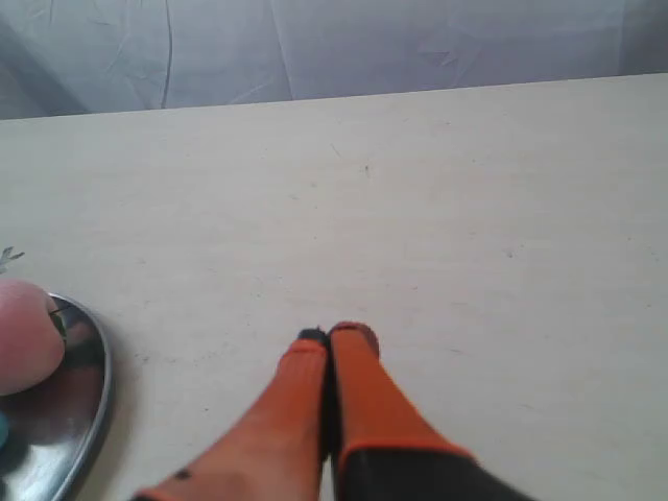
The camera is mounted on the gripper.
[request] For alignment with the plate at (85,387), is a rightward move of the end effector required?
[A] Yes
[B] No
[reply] B
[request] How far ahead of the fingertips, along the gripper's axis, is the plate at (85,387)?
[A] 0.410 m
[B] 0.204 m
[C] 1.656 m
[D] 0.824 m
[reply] B
